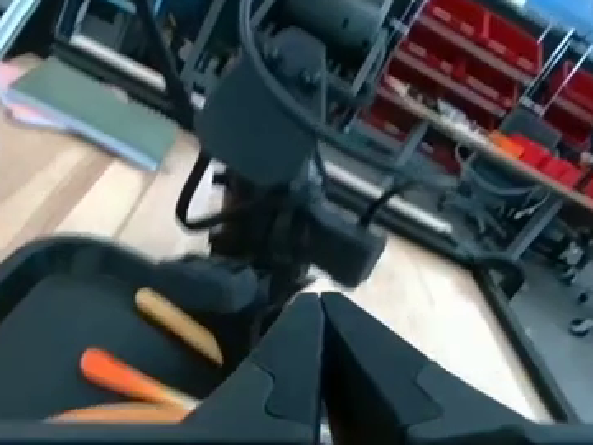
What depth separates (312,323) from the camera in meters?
0.088

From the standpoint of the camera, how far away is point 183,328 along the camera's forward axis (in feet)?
1.221

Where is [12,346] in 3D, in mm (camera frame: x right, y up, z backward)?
(-166, -73, -299)

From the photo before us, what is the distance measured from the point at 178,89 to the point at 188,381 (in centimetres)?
48.2

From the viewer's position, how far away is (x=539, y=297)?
12.046 feet

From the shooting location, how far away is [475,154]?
4014 mm

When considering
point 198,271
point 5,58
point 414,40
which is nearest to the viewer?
point 198,271

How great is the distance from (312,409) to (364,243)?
272 mm

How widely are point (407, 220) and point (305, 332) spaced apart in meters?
0.775

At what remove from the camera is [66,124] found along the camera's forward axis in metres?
0.551

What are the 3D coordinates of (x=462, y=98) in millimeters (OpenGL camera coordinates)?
(1318, 999, -4349)

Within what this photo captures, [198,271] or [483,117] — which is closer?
[198,271]

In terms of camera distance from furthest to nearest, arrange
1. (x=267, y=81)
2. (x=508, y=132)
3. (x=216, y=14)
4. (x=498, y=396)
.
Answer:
(x=508, y=132) → (x=216, y=14) → (x=498, y=396) → (x=267, y=81)

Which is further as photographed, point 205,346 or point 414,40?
point 414,40

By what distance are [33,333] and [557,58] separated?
15.850 feet

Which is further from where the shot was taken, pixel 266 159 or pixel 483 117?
pixel 483 117

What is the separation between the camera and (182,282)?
29.5 cm

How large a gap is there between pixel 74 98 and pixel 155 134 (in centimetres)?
9.9

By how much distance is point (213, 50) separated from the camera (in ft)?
9.490

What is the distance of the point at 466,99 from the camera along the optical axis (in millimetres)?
4354

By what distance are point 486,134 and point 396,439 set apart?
370.9cm

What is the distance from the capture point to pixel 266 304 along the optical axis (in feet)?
1.147

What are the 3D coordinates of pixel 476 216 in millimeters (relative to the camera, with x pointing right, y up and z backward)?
(1372, 44, -4167)
